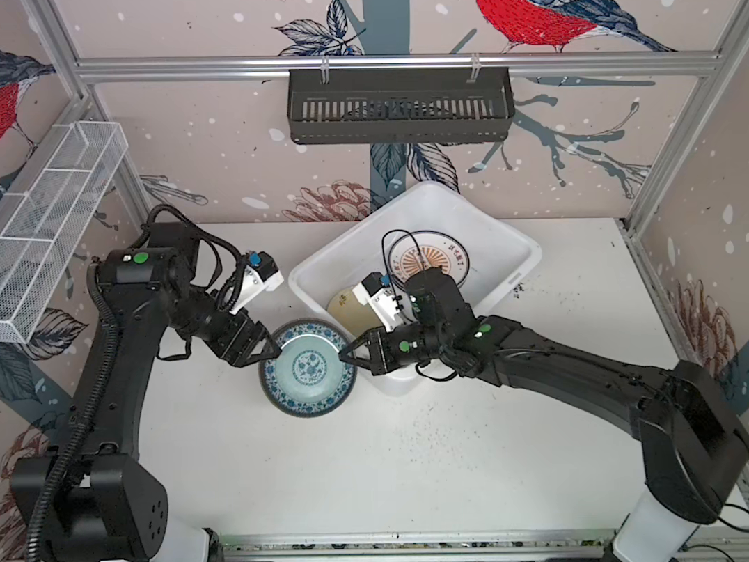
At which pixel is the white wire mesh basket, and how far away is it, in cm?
(16, 278), 73.9 cm
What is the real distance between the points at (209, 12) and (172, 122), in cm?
26.9
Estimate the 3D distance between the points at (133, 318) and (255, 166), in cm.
70.2
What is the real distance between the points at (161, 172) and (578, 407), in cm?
99.8
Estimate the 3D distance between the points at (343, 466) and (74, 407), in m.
0.528
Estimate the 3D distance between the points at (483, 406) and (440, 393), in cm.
8.3
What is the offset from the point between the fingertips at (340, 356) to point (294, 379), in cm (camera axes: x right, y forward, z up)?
-7.1, -1.1, -3.5
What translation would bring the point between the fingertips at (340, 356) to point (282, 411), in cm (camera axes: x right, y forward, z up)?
-8.6, -3.6, -7.8
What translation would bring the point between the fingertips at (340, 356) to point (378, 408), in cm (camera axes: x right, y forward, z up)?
6.2, 13.6, -12.0
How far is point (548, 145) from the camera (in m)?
1.119
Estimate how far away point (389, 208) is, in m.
1.072
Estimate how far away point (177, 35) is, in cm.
91.9
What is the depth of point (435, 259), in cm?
112.6
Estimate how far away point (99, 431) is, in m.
0.432
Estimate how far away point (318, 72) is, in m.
0.919
